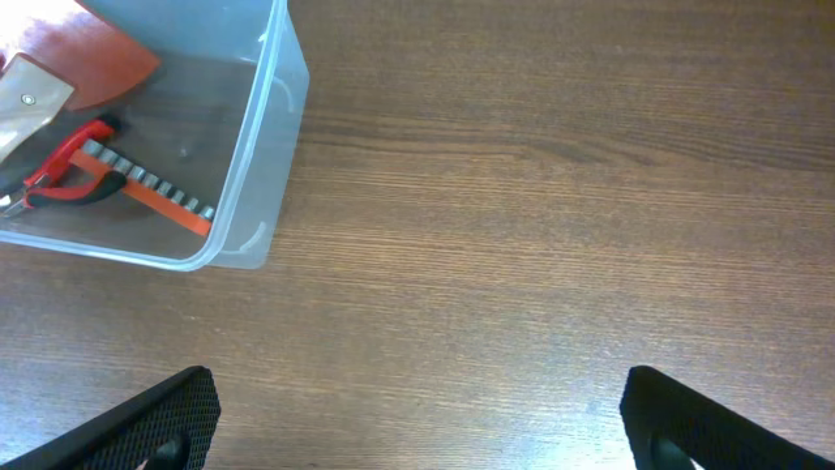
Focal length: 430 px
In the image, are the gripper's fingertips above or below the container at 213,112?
below
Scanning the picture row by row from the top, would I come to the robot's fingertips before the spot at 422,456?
yes
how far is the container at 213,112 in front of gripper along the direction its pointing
approx. 27.4 cm
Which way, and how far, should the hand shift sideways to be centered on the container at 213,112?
left: 16.2 cm
